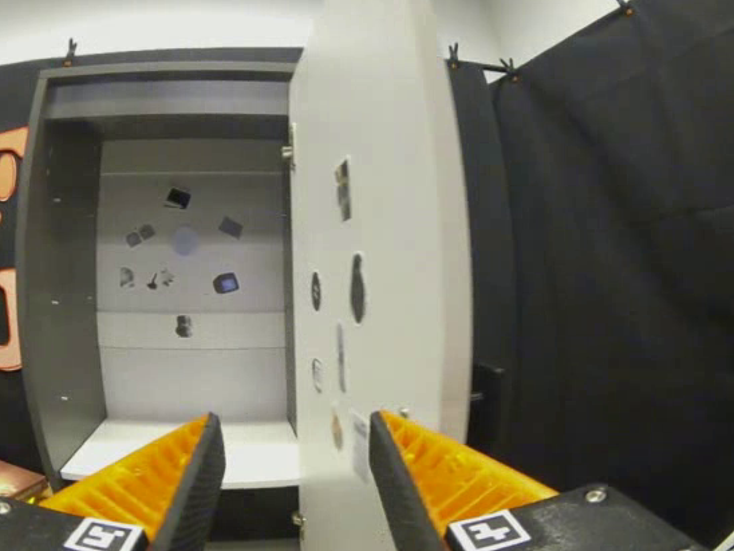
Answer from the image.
Distance (the surface at (x=569, y=343), the surface at (x=611, y=235)) ... 12.8 in
3D dist the surface at (x=232, y=479) to the cabinet near (x=160, y=299) ... 15.3 in
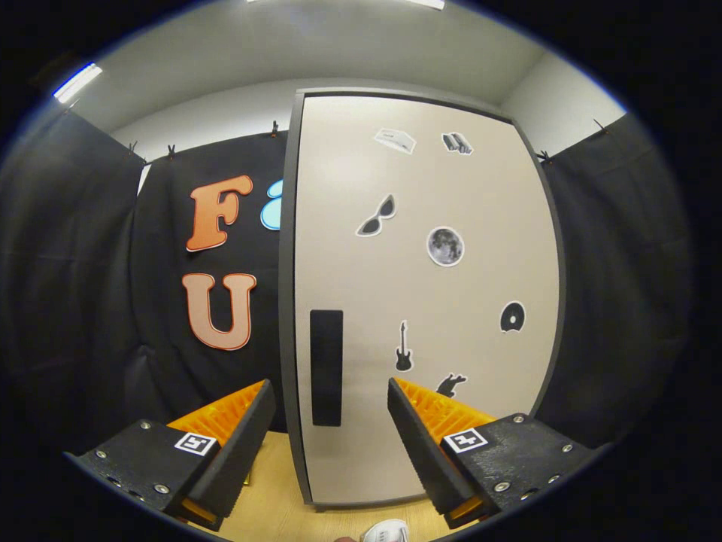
Distance (the surface at (x=244, y=385), the surface at (x=324, y=111)) ... 35.2 in
3D dist the surface at (x=122, y=286) to the closed shoe cabinet door near (x=424, y=301) ... 39.7 in
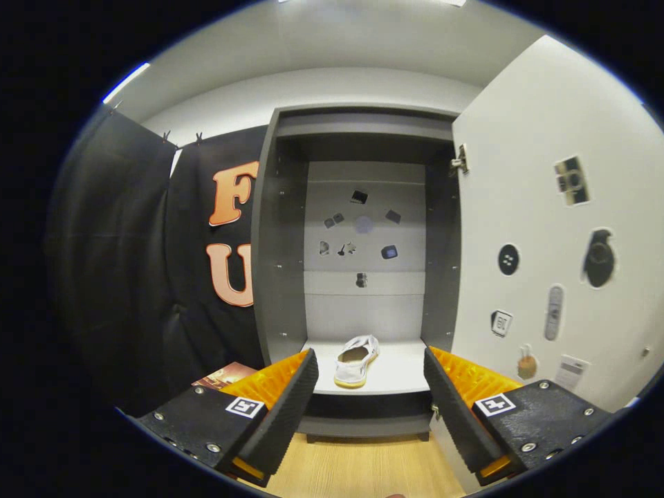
Distance (the surface at (x=470, y=206), the metal hinge near (x=458, y=162)) ... 3.9 in
3D dist the tall grey shoe cabinet near (x=279, y=228) to the surface at (x=376, y=104) ... 13.4 in
